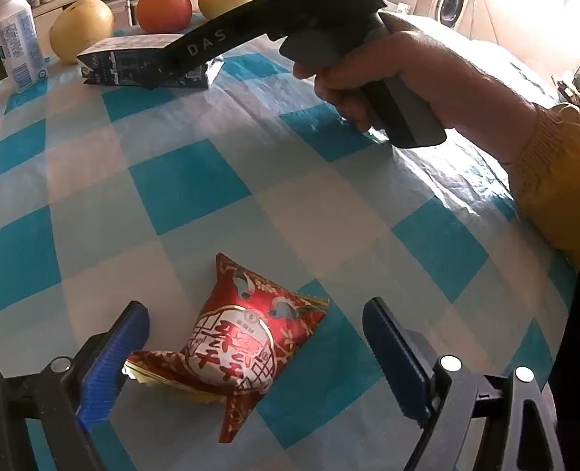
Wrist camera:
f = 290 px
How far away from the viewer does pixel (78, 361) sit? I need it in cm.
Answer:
6.5 cm
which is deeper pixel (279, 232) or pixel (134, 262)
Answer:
pixel (279, 232)
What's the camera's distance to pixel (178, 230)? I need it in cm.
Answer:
13.6 cm
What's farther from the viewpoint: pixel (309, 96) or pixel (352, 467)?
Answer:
pixel (309, 96)
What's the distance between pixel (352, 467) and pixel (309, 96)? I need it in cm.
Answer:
24.8 cm
